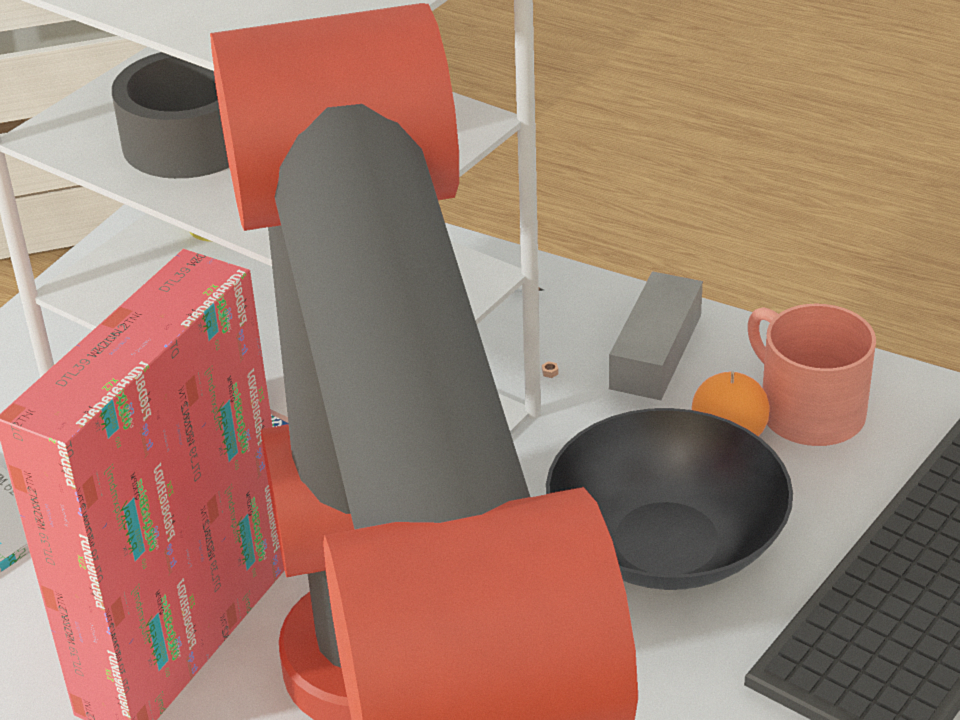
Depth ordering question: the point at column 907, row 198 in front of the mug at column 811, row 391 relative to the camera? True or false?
false
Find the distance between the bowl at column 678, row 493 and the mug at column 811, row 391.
Somewhere around 0.13 meters.
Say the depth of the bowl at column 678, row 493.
It's roughly 1.43 meters from the lens.
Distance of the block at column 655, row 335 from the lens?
Maybe 1.53 meters.
